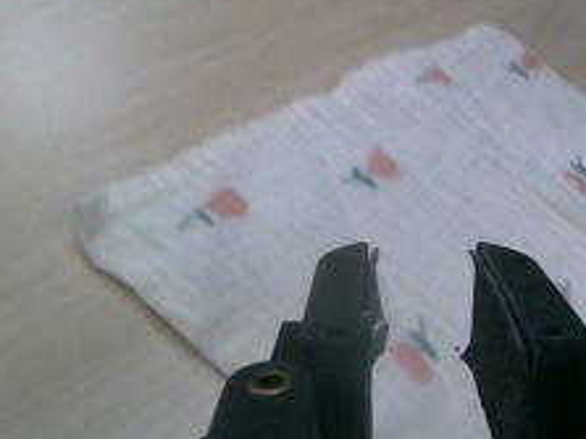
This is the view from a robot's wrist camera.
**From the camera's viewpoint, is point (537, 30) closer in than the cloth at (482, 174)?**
nope

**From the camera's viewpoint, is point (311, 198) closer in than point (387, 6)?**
yep

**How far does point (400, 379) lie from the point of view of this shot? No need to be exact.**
198 millimeters

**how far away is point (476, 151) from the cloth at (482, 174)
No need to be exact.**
17 millimeters

